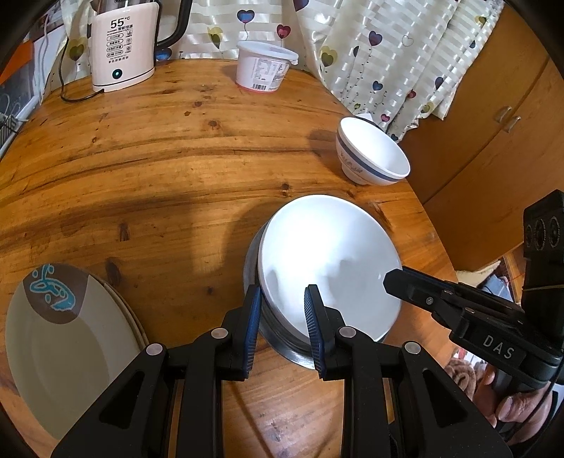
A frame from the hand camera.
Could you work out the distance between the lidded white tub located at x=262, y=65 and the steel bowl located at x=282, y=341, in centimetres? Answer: Just about 39.7 cm.
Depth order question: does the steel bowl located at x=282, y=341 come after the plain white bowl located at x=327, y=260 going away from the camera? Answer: No
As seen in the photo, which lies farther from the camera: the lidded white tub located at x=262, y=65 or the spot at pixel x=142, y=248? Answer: I think the lidded white tub located at x=262, y=65.
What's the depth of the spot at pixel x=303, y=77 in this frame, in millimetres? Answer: 474 mm from the camera.
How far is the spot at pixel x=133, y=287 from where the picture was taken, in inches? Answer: Estimated at 5.5 in.
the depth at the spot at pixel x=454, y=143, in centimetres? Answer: Its depth is about 63.4 cm.
